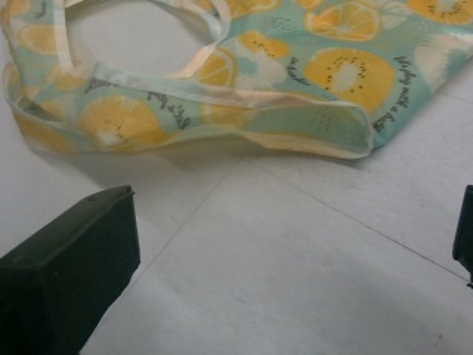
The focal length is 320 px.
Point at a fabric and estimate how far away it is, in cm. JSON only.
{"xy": [317, 73], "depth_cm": 17.2}
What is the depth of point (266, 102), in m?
0.131
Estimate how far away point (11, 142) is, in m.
0.195
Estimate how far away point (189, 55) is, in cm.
21.9
